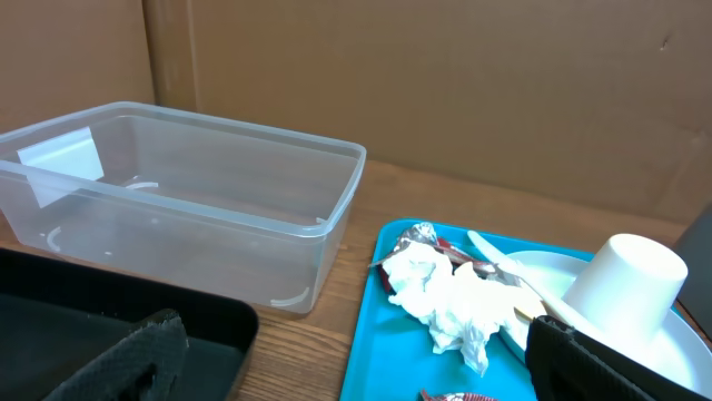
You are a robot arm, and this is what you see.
Only counting the approach direction, the plate at (681, 361) is forward of the fingertip plane by 6 inches.
With the gripper as reference, the plate at (681, 361) sits to the right.
Relative to where the jaws point in the wrist view, the plate at (681, 361) is 7 inches down.
